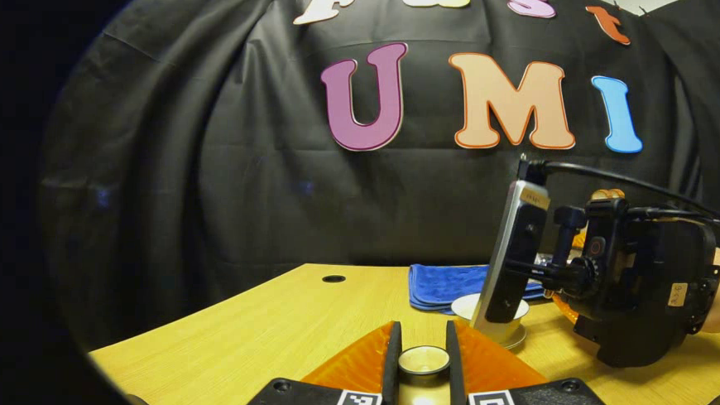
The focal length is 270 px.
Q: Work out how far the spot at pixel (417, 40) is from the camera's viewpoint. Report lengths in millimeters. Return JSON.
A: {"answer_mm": 646}
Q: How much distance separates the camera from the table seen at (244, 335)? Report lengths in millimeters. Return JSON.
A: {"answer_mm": 286}
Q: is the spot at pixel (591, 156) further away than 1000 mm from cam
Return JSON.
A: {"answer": false}
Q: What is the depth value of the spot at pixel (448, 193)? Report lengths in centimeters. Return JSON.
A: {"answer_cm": 63.2}
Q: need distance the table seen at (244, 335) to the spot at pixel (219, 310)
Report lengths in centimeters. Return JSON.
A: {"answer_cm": 11.5}
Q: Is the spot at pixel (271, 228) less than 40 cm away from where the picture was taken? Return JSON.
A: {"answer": false}
